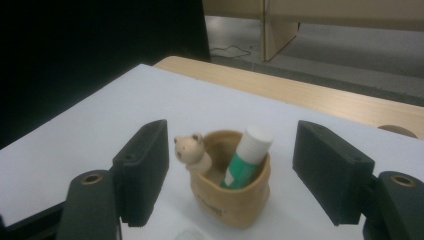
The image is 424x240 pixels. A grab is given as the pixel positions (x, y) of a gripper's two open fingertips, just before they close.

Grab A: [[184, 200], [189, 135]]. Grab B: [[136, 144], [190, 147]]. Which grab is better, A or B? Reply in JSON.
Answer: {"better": "A", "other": "finger_hits_object"}

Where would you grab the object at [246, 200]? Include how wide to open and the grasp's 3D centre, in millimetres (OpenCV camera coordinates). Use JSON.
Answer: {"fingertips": [[171, 168], [220, 165]], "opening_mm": 46, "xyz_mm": [-15, 43, 201]}

